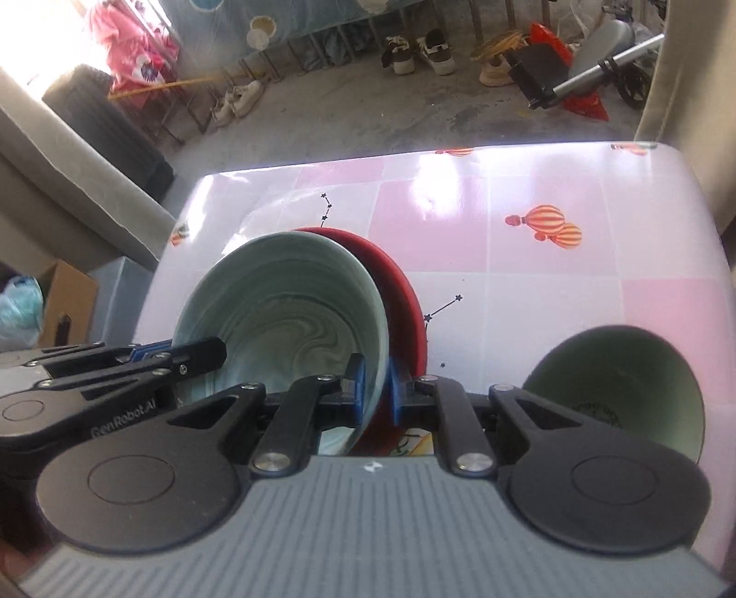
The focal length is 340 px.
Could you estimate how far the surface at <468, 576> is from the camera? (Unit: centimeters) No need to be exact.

Depth: 3 centimeters.

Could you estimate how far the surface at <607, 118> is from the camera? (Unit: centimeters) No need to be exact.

Depth: 83 centimeters.

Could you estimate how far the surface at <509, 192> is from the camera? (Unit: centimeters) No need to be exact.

Depth: 28 centimeters.

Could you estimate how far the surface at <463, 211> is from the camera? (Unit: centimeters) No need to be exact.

Depth: 29 centimeters.

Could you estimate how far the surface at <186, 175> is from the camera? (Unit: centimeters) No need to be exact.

Depth: 150 centimeters.

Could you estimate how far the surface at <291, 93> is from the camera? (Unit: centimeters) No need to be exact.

Depth: 147 centimeters.

